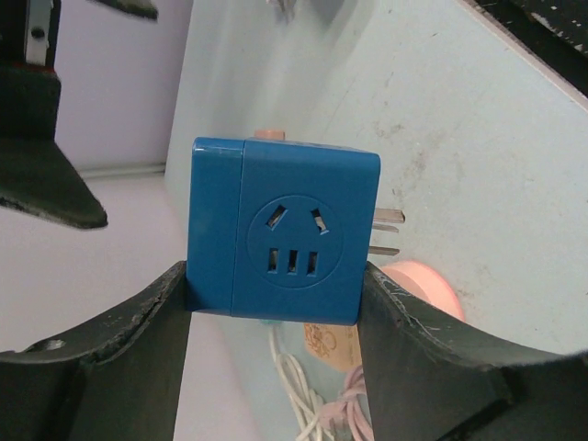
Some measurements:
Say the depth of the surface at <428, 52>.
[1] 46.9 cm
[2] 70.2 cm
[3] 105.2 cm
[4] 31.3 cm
4
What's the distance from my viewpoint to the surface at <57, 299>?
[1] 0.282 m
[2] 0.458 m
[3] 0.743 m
3
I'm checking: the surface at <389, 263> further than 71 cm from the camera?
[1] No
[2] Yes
1
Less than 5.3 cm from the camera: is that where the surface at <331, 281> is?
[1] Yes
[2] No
2
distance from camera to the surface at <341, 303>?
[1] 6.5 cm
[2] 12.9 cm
2
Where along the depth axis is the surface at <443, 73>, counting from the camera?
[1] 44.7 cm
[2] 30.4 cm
2
